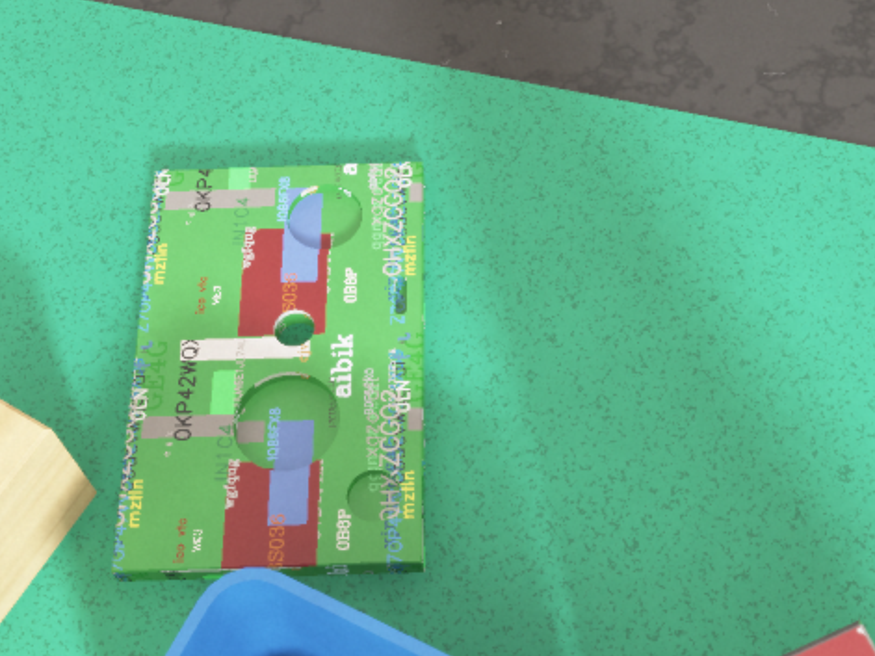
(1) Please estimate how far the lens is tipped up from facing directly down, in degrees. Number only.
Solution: 27
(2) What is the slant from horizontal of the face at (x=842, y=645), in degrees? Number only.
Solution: 1
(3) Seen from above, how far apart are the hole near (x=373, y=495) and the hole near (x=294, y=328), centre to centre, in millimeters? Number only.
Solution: 65
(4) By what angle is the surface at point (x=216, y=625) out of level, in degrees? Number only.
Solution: 90
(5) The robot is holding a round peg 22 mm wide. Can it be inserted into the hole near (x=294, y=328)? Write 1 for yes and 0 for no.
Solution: 0
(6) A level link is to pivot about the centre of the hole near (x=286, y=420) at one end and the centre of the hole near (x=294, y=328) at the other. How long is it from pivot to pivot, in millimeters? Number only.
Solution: 33
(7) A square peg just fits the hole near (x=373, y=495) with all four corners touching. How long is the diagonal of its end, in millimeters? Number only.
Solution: 17
